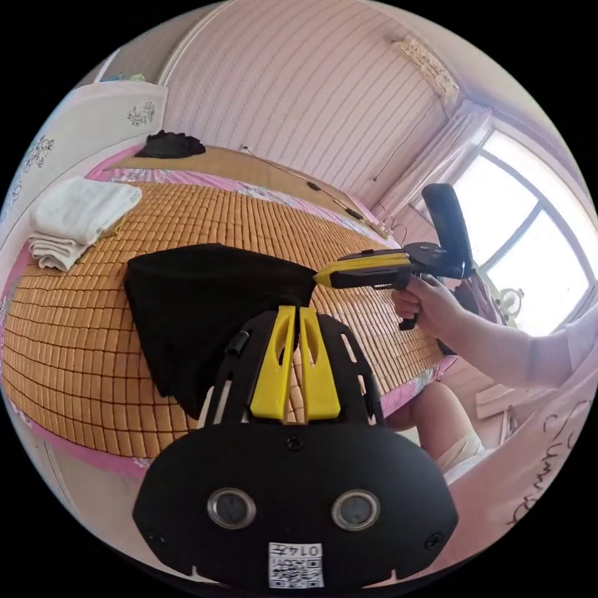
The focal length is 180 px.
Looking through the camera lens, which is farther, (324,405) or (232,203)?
(232,203)

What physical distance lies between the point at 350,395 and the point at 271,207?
0.923 m

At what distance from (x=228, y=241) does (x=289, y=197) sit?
0.709 m

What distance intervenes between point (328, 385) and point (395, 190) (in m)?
2.799

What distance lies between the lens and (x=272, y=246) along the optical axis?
0.597 m

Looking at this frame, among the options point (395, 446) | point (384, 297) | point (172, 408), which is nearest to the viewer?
point (395, 446)

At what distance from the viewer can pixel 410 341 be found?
0.665m

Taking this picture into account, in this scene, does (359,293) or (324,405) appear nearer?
(324,405)

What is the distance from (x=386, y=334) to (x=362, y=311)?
132 millimetres

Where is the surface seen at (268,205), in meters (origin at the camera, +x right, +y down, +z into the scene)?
(-0.170, -0.508, 0.799)

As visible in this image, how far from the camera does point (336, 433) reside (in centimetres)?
4.8

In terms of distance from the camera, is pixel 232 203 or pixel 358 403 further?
pixel 232 203

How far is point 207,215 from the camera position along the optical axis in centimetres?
53.6

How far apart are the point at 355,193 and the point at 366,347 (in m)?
2.382

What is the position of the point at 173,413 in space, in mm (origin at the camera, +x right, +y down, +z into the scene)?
(-217, 183, 214)

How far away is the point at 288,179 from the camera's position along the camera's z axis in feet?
4.109

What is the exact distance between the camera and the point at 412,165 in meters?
1.616

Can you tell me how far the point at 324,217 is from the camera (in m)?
1.026

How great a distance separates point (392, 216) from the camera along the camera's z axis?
84.38 inches

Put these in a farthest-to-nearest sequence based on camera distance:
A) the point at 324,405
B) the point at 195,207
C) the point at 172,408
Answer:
the point at 195,207
the point at 172,408
the point at 324,405

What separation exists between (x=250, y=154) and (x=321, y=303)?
1902 millimetres

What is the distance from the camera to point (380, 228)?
1.503m

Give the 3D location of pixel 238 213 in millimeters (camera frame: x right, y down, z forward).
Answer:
(-258, -375, 632)
